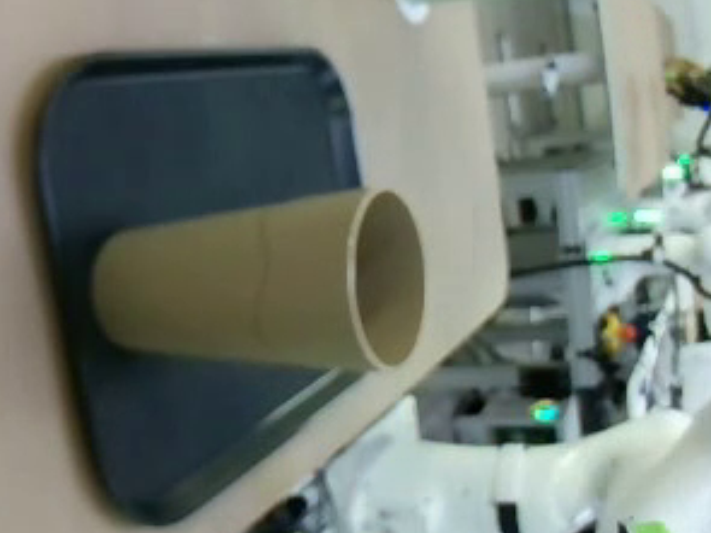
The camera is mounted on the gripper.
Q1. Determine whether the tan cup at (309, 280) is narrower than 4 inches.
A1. Yep

